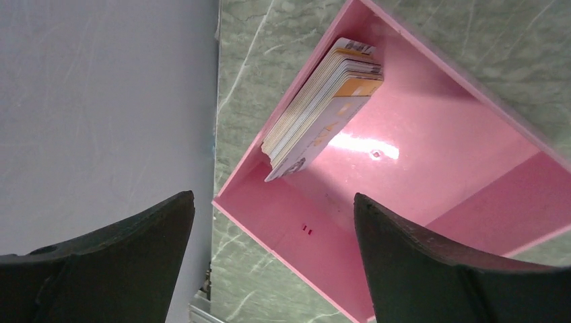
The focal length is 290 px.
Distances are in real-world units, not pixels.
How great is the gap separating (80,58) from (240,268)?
0.286 metres

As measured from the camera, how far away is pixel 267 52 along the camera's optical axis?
232 millimetres

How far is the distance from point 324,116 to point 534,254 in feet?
0.641

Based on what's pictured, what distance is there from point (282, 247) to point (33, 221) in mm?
162

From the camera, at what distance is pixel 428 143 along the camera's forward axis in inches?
8.31

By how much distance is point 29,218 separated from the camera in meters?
0.173

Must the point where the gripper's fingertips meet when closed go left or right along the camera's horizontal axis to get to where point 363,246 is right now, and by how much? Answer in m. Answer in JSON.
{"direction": "right", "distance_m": 0.041}

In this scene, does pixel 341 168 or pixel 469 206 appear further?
pixel 341 168

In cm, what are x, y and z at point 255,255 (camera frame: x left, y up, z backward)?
(3.5, -11.0, -34.6)

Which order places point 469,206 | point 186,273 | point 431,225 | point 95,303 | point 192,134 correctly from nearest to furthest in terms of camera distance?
point 95,303 → point 469,206 → point 431,225 → point 192,134 → point 186,273

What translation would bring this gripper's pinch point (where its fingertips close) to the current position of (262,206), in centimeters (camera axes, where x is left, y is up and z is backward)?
(1.2, -1.8, -9.0)

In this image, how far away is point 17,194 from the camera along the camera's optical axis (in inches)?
6.43

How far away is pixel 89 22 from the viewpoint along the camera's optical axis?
16.8 centimetres

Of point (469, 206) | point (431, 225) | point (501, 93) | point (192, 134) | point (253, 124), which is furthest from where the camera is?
point (192, 134)

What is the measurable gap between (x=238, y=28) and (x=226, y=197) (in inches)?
5.32

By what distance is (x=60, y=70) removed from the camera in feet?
0.534

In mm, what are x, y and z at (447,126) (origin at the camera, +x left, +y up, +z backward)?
(-113, 25, -201)

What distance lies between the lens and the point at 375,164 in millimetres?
234

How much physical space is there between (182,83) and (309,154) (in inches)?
5.25

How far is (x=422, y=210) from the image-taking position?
236mm

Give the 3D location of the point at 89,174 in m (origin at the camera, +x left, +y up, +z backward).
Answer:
(0.137, -0.008, -0.203)

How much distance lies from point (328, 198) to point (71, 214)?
0.655 feet

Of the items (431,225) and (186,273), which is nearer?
(431,225)

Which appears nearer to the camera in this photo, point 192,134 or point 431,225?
point 431,225

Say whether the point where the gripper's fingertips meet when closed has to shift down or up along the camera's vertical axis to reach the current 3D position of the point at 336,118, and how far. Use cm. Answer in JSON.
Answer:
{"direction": "up", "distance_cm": 4.9}

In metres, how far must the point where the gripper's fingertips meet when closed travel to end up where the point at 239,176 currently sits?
0.076

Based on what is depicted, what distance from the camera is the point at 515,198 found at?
6.85 inches
